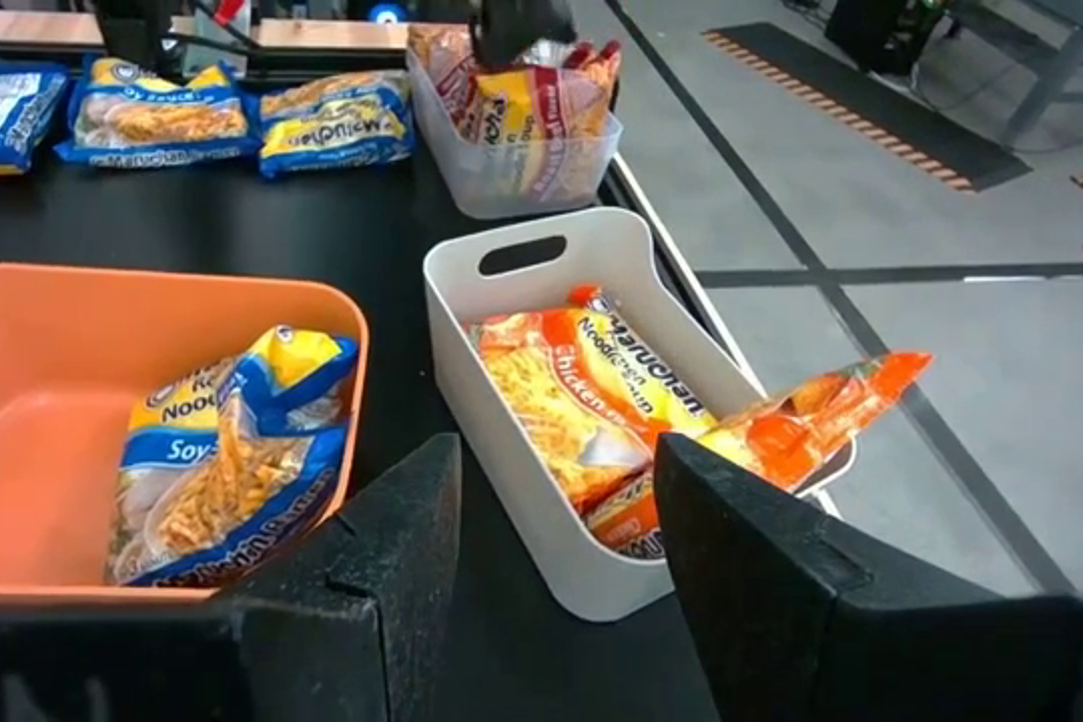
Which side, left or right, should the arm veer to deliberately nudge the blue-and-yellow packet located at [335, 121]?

Left.

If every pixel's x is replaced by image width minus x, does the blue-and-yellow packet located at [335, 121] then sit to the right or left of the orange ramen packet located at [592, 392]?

Right.

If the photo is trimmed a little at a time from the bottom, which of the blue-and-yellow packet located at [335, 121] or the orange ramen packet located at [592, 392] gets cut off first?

The orange ramen packet.

